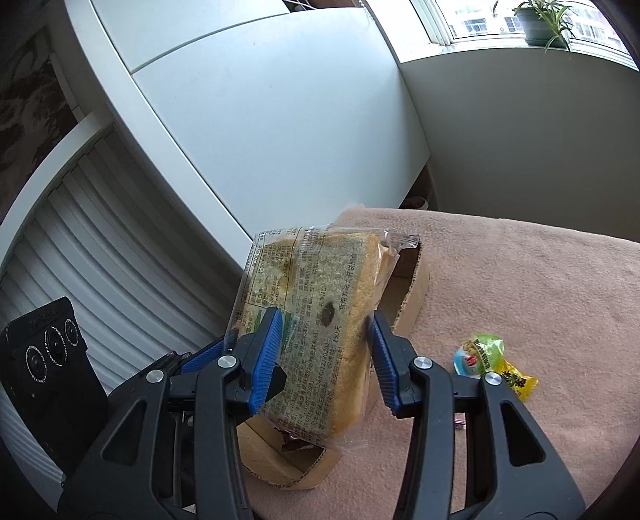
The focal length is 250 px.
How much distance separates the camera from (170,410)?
2.35 inches

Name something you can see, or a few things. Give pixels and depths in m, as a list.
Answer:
- pink blanket (520, 280): 0.197 m
- box (412, 296): 0.193 m
- white cabinet (260, 120): 0.309 m

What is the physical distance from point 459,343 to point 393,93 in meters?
0.60

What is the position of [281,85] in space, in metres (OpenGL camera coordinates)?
(-0.063, 0.262, -0.318)

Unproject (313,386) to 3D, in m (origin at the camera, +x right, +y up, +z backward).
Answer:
(-0.004, -0.066, -0.109)

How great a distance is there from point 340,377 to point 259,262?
0.08 metres

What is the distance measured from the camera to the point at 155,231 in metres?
0.34

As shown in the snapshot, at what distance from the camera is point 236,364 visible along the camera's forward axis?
75mm

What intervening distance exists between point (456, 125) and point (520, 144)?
0.20 metres

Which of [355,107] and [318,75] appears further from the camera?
[355,107]

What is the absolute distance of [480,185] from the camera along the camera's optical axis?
25.50 inches

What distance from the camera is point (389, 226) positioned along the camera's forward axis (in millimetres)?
358

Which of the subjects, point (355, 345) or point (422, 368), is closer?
point (422, 368)

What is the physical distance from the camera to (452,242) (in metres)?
0.28

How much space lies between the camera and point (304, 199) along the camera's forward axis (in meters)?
0.39

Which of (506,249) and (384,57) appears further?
(384,57)

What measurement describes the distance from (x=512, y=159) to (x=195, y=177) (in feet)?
2.48

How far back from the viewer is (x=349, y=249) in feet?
0.40
